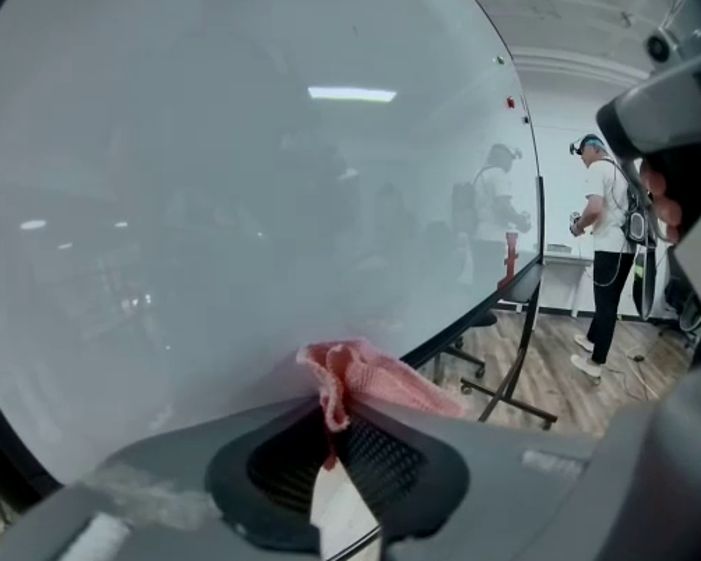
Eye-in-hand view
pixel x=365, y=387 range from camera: 0.11 metres
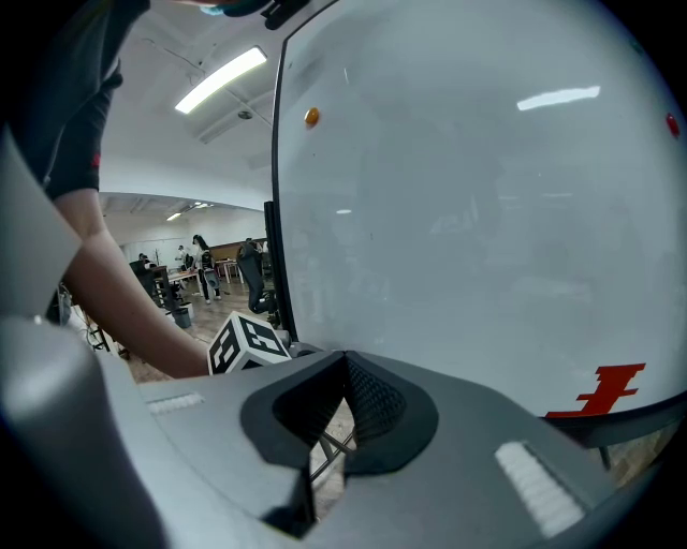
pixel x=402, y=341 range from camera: 0.20 metres
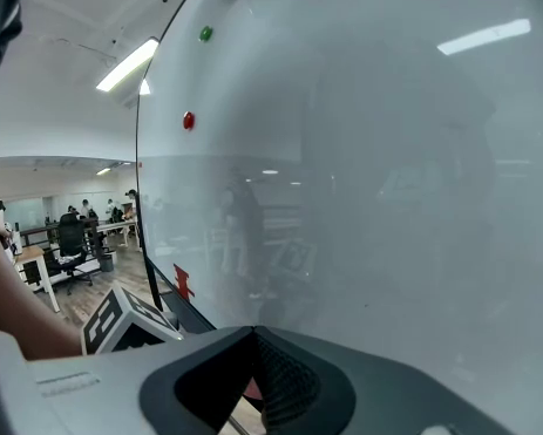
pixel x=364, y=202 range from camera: 0.12 metres
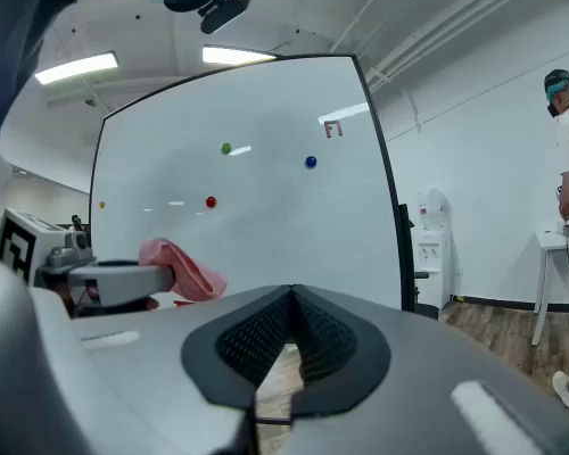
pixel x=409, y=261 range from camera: 0.44 metres
